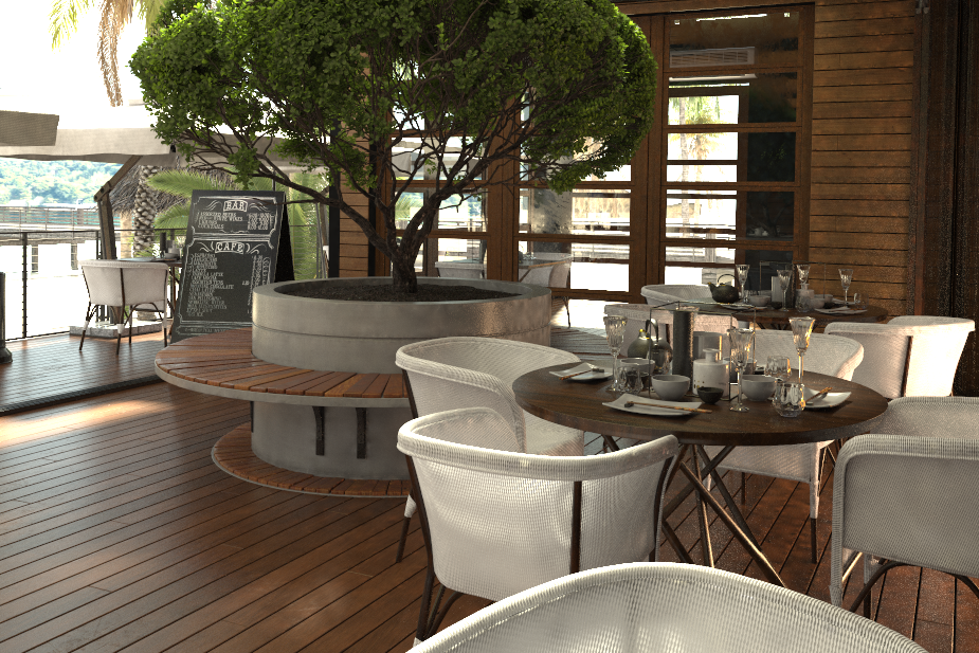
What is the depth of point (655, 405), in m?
2.633
